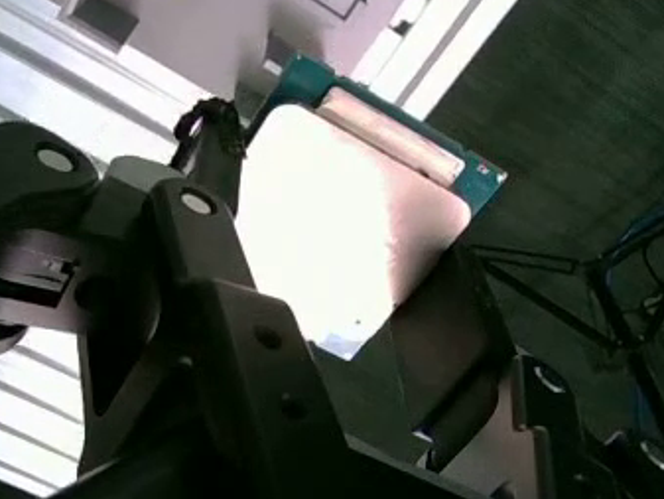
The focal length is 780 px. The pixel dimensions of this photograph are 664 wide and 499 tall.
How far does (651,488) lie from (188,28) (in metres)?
0.343

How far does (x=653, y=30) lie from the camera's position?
125.4cm

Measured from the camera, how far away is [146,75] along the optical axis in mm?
422

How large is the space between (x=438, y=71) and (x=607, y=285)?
112.2 centimetres

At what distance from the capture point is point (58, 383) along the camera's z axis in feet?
1.773

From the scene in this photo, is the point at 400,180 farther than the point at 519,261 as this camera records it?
No

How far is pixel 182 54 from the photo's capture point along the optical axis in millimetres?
407

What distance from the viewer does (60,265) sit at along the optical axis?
10.3 cm

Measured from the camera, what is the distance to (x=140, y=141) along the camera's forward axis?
0.442 metres

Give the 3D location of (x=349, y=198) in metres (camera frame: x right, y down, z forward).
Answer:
(0.003, -0.009, 0.144)

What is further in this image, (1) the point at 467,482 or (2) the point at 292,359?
(1) the point at 467,482

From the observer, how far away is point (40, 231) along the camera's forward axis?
0.325ft

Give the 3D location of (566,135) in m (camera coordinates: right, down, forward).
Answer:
(0.394, -0.193, 1.349)

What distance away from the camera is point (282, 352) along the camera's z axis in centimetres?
8.7

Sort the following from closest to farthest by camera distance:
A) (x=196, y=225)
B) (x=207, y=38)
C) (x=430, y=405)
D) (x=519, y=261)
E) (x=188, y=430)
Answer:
(x=188, y=430) < (x=196, y=225) < (x=430, y=405) < (x=207, y=38) < (x=519, y=261)

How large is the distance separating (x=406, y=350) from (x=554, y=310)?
3.686 ft

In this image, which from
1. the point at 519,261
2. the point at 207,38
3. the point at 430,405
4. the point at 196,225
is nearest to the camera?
the point at 196,225

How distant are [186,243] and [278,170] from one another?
0.042 metres

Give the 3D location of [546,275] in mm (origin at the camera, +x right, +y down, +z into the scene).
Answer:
(381, 46, 1420)

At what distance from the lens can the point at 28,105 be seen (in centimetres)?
42.9

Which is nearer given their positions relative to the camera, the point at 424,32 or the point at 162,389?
the point at 162,389

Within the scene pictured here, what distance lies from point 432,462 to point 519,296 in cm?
142.6

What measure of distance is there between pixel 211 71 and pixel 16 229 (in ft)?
1.092
